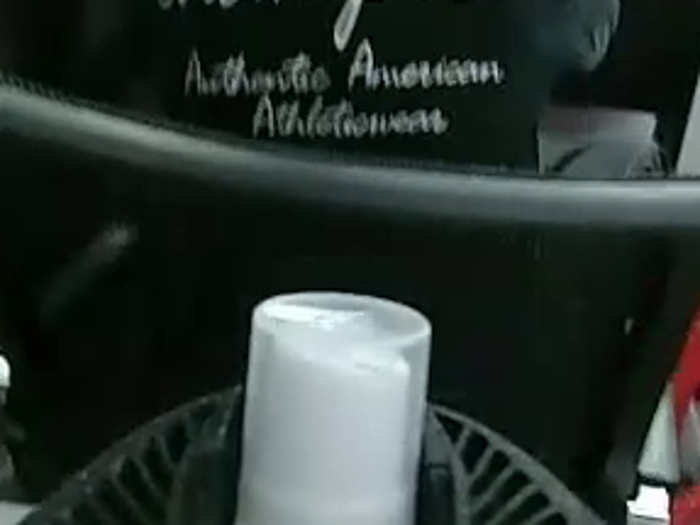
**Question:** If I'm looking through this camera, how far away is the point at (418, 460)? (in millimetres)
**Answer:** Its depth is about 134 mm.

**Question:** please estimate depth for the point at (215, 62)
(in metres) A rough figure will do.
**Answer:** Maybe 0.79 m.

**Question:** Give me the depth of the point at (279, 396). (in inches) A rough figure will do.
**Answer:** Roughly 5 in.

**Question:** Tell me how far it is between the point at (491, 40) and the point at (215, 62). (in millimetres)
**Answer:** ~198 mm

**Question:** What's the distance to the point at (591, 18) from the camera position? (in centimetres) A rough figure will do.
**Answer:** It's roughly 81 cm from the lens.

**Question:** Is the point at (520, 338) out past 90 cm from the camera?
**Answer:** no

